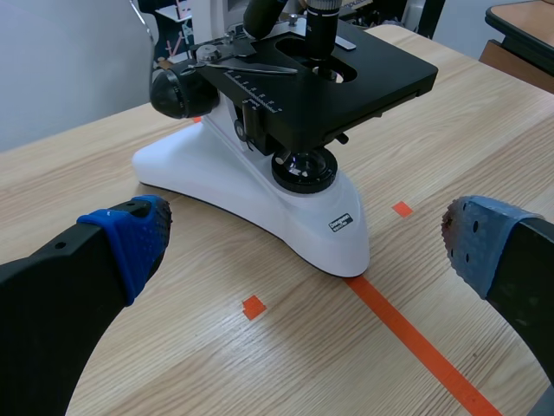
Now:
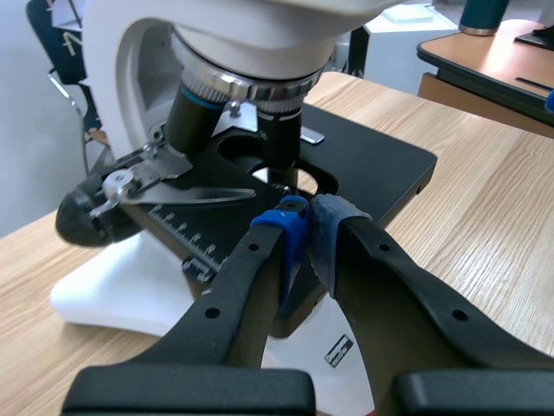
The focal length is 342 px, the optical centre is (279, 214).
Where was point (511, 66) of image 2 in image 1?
out of view
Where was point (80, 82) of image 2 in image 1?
[156, 11]
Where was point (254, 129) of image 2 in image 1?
[304, 34]
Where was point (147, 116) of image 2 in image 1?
[228, 16]
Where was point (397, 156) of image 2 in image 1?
[408, 65]
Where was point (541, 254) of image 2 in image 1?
[541, 203]
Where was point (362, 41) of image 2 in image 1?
[436, 6]
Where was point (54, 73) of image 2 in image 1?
[135, 0]
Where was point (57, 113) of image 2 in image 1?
[132, 39]
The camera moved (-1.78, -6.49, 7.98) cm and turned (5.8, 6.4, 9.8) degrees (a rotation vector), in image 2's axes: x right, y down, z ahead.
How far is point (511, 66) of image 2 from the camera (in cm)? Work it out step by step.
Same point in image 1: out of view, so can't triangulate
Depth ~ 78.2 cm
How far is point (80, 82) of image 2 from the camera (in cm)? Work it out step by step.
Same point in image 1: (156, 11)
Lens distortion: small
Without the rotation = (156, 11) rotated by (-5.8, -6.4, -9.8) degrees = (88, 73)
Disparity in y = 73 - 82 = -9 px, too small to triangulate
Depth ~ 115.1 cm
